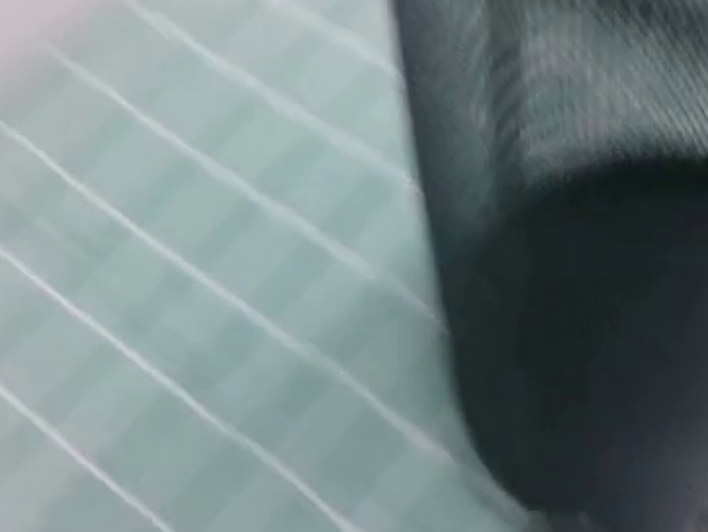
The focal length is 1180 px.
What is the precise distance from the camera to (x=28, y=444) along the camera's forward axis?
1.586 feet

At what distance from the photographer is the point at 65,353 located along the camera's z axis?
0.51 metres

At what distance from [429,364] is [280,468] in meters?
0.07

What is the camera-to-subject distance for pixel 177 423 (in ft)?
1.58

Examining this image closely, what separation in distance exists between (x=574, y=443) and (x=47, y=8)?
1.140 feet

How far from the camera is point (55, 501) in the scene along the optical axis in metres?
0.47

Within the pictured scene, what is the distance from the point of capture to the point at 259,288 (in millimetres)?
514

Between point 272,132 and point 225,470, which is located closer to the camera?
point 225,470

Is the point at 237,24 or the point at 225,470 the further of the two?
the point at 237,24

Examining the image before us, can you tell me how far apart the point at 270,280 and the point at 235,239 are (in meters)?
0.03

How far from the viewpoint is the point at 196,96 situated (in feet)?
1.90

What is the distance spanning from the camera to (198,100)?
1.898 feet

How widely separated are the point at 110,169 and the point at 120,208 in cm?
2.4

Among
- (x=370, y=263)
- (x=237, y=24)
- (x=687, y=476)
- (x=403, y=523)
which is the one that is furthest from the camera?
(x=237, y=24)

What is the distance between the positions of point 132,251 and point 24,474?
0.371 ft

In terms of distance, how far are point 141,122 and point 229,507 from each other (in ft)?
0.68

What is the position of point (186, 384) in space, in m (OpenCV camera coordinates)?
(-0.070, 0.050, 0.491)

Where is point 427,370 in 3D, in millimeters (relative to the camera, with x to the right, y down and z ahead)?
(30, 43, 483)

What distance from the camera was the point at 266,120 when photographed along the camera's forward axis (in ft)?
1.86

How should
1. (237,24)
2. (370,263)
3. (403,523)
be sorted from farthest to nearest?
(237,24)
(370,263)
(403,523)

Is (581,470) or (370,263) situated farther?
(370,263)

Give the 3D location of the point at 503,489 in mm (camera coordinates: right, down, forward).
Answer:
(55, 83, 434)

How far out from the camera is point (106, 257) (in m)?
0.53
